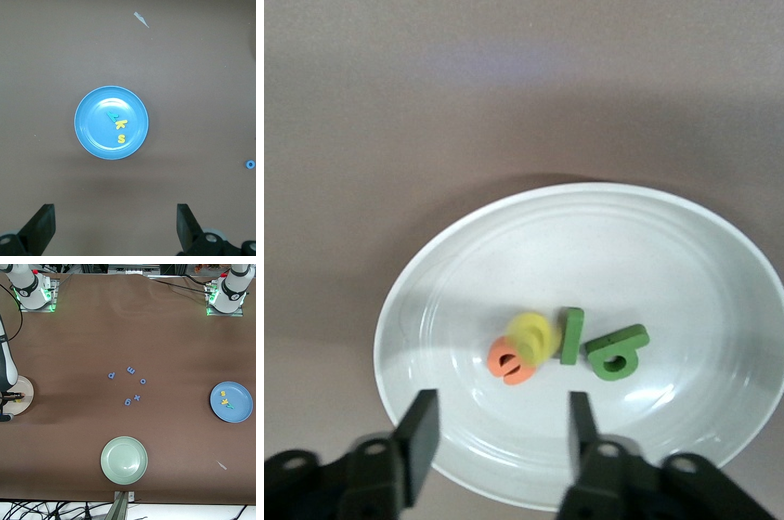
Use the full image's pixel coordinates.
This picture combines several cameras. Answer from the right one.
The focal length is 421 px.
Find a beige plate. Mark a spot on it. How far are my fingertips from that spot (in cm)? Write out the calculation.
Where the fingertips would meet: pixel (505, 414), depth ≈ 16.4 cm
Beige plate: pixel (639, 250), depth ≈ 19.3 cm
Ahead = object depth - fingertip depth = 19.3 - 16.4 = 2.9 cm
Right of the fingertips ≈ 6.0 cm
Down from the fingertips ≈ -6.5 cm
Straight-line distance = √(ahead² + right² + down²) = √(2.9² + 6.0² + (-6.5)²) = 9.3 cm
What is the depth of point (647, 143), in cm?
17.7
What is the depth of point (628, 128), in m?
0.175
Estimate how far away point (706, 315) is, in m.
0.208
